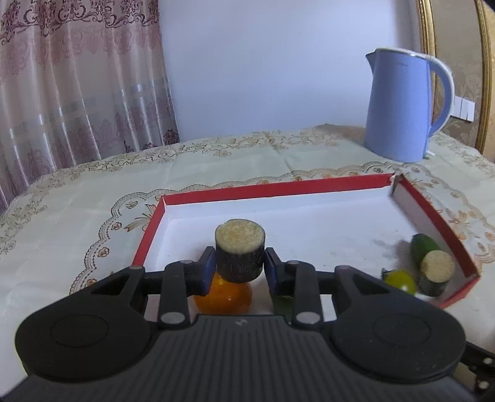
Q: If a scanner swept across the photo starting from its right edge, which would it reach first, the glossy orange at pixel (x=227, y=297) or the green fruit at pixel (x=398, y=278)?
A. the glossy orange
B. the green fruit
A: B. the green fruit
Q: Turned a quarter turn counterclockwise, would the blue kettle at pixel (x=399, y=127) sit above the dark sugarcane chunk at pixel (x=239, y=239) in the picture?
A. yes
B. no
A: A. yes
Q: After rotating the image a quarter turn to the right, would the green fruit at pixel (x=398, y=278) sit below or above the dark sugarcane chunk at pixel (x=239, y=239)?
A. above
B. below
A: B. below
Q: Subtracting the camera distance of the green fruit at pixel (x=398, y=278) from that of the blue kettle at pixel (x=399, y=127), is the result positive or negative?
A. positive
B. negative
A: A. positive
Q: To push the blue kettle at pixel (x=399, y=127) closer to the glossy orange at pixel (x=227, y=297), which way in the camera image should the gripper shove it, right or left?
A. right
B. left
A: B. left
